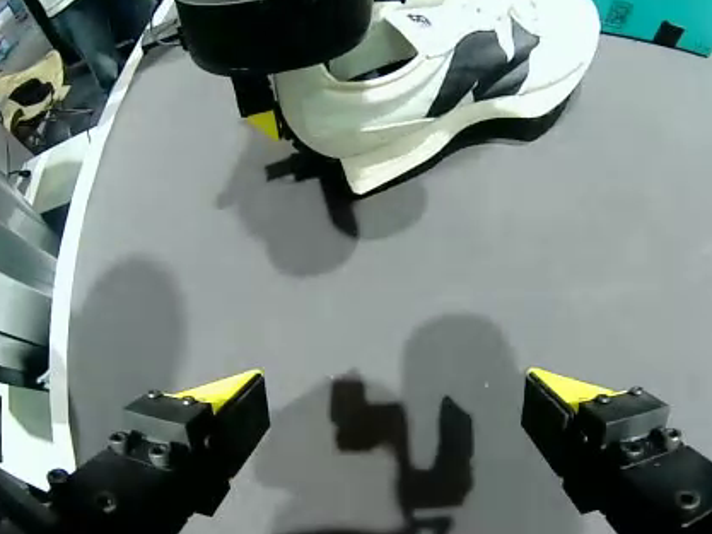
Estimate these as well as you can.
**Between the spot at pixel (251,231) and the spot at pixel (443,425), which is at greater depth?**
The spot at pixel (251,231)

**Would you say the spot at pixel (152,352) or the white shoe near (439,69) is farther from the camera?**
The spot at pixel (152,352)

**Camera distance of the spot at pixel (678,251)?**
8.7 inches

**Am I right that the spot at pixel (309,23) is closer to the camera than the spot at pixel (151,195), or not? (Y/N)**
Y

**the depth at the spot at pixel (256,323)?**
9.6 inches

